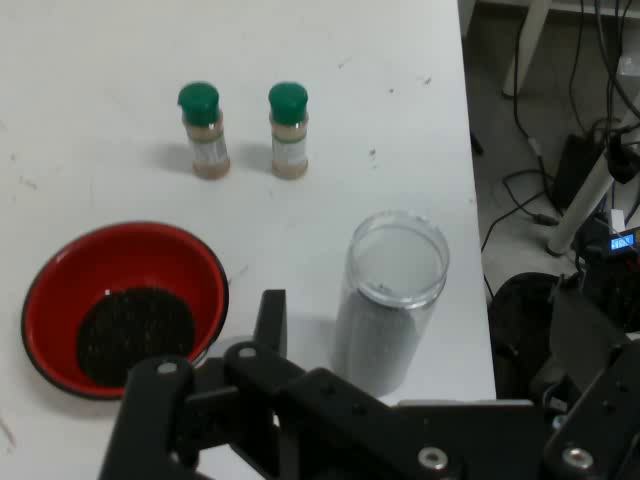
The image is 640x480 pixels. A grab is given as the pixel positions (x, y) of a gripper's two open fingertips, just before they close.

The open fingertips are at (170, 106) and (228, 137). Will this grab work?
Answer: Yes

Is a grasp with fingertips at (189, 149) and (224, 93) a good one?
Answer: Yes

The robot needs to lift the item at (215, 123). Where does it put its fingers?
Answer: [[170, 123], [234, 114]]

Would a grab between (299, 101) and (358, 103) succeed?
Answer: No

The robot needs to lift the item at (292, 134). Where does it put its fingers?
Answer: [[258, 118], [319, 118]]

